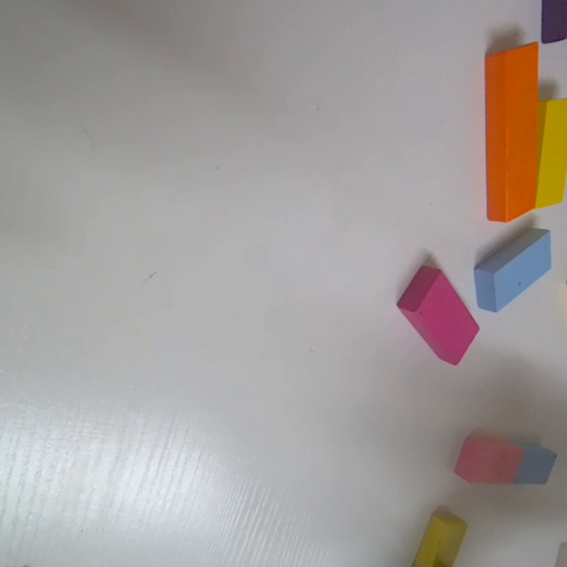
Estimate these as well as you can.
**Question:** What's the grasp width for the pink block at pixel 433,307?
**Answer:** 0.033 m

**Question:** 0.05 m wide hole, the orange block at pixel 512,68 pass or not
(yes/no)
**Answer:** yes

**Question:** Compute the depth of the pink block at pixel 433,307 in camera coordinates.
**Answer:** 0.272 m

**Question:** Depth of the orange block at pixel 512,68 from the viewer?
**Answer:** 0.256 m

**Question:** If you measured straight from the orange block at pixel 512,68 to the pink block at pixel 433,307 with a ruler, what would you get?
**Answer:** 0.129 m

